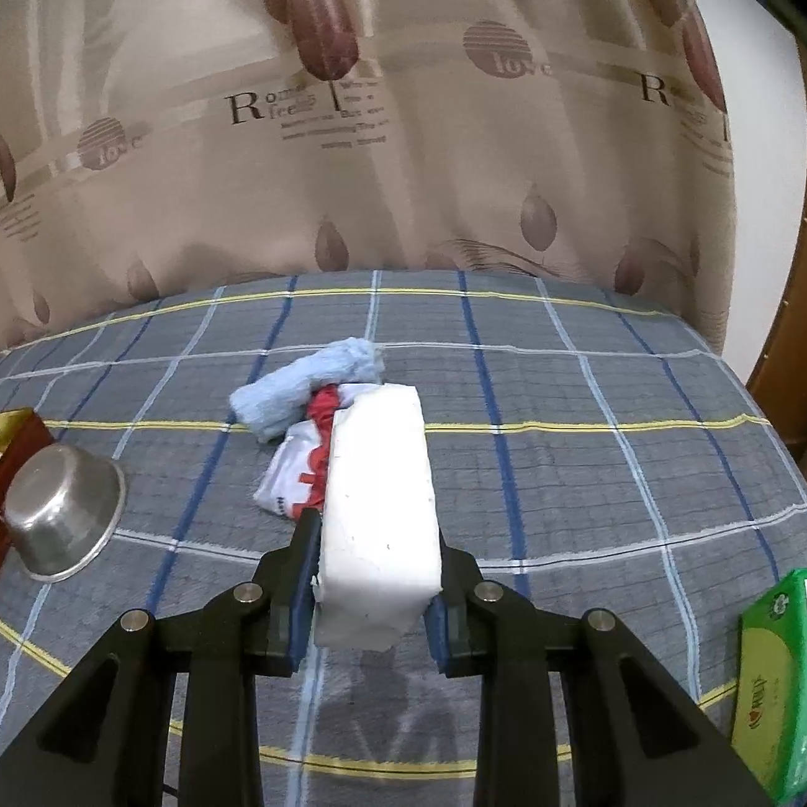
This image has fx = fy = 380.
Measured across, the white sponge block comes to 29 mm.
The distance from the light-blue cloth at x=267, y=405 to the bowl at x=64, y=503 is 164 mm.
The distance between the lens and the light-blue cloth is 249 mm.
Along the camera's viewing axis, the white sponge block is 84 mm out.
